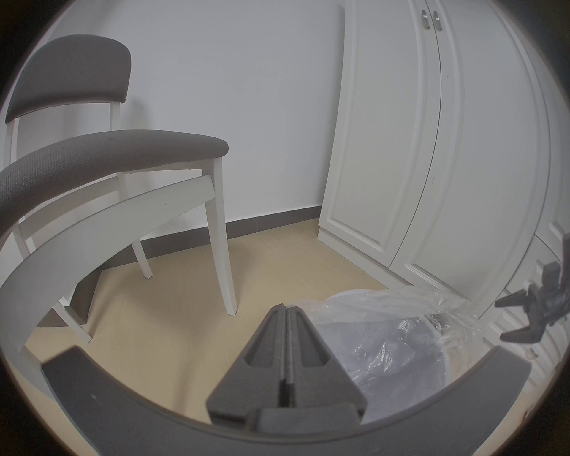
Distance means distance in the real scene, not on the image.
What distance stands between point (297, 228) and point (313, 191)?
0.256 m

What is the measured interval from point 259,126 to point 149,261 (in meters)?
0.755

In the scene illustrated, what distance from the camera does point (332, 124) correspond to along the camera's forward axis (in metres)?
0.791

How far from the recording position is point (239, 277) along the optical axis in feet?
1.768

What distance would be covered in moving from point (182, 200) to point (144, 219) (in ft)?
0.198

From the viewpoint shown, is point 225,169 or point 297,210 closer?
point 225,169

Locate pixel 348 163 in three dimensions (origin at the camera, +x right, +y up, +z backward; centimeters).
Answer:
(26.3, 26.5, -57.0)

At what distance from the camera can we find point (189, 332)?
0.323 metres

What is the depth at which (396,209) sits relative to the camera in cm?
45.5

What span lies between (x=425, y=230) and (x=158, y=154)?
631mm

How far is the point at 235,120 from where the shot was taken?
52.0cm

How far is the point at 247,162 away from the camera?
0.637 m

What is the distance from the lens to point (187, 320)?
13.91 inches

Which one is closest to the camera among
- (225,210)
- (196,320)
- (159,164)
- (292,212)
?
(159,164)

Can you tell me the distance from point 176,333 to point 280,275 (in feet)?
1.281

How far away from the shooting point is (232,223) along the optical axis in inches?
28.48

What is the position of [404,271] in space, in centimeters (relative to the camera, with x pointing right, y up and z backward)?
(43.8, -15.5, -46.0)

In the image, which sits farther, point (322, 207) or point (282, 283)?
point (322, 207)

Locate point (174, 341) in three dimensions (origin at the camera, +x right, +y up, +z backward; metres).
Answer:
(-0.287, -0.295, -0.290)

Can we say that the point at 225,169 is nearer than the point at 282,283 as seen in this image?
No

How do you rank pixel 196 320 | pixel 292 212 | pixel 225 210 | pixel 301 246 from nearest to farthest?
pixel 196 320 < pixel 225 210 < pixel 301 246 < pixel 292 212

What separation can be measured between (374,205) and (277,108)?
590 millimetres

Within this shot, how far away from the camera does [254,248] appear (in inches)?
27.83
